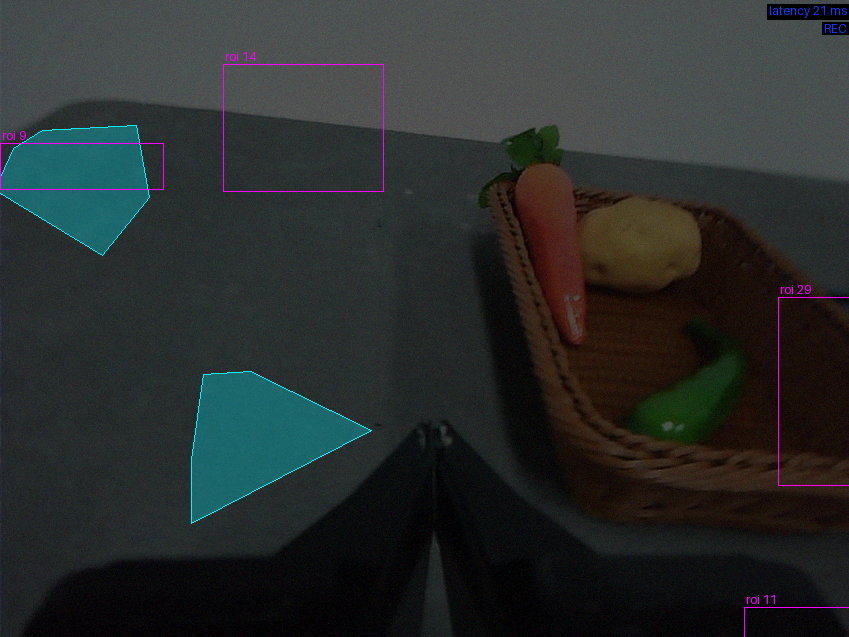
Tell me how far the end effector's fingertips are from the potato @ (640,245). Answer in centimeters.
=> 31.3 centimetres
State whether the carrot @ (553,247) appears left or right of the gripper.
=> right
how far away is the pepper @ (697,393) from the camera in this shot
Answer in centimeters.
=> 29.6 centimetres
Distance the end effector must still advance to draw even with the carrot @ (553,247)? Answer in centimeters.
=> 26.6 centimetres
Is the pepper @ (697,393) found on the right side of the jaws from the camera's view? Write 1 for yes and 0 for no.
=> 1
